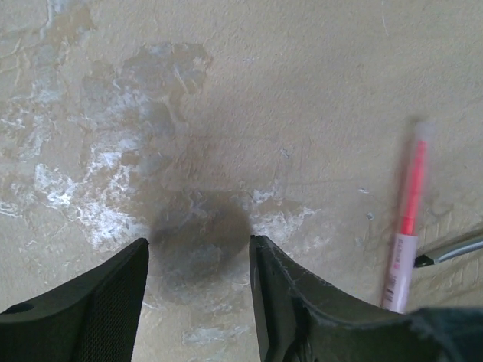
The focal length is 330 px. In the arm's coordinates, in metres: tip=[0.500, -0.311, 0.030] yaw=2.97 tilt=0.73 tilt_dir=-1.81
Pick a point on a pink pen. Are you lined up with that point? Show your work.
Pink pen: pixel (403, 250)
Where the gripper would land, going straight down: (202, 235)
Error right in the picture ≈ 0.102 m
Error up in the picture ≈ -0.010 m
Picture right, in the arm's axes = (cos(yaw), sin(yaw)) = (cos(2.97), sin(2.97)) = (-0.985, 0.171)
Picture up, in the arm's axes = (-sin(yaw), cos(yaw)) = (-0.171, -0.985)
Move = error right × picture right + error up × picture up = 0.102 × (-0.985, 0.171) + (-0.010) × (-0.171, -0.985) = (-0.099, 0.027) m
New position = tip + move = (0.500, -0.311) + (-0.099, 0.027) = (0.401, -0.284) m
Length of the move = √((-0.099)² + 0.027²) = 0.103 m
Lined up (within 0.02 m)? 0.103 ≥ 0.02, so no
